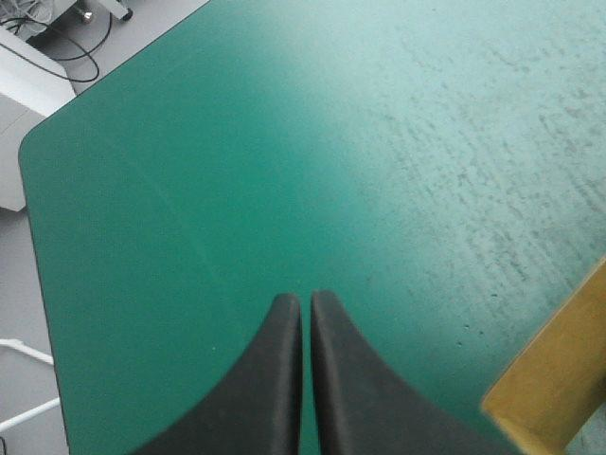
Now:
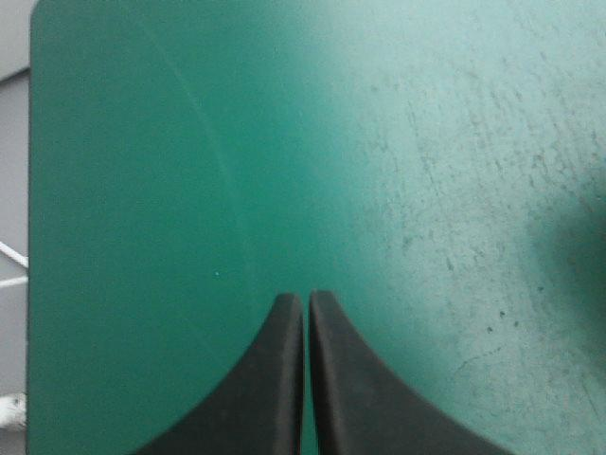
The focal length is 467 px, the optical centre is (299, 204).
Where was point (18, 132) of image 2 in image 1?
hidden
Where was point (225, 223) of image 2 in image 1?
[209, 299]
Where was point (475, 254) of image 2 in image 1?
[427, 276]
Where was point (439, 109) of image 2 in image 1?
[369, 154]
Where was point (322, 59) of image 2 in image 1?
[263, 134]
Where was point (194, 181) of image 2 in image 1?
[176, 268]
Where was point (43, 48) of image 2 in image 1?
[34, 183]
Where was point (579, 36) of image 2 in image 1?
[473, 61]
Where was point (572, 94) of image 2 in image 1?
[477, 113]
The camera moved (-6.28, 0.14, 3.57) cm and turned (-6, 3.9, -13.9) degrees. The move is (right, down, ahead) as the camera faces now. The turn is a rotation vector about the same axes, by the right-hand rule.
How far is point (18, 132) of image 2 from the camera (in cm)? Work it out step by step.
In image 1: hidden, so can't triangulate
Estimated depth ≈ 159.8 cm
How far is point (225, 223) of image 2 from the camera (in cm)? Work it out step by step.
In image 1: (209, 299)
Lens distortion: small
Without the rotation = (209, 299) rotated by (6, -3.9, 13.9) degrees = (163, 222)
Parallax in x = 163 − 225 = -62 px
Pixels from centre = 163 − 299 = -136 px
Depth = (focal length × move right − pixels from centre × move ahead) ÷ parallax = (467 × (-6.28) − (-136) × 3.57) ÷ (-62) = (-2932.76 − (-485.52)) ÷ (-62) = -2447.24 ÷ (-62) = 39.5 cm
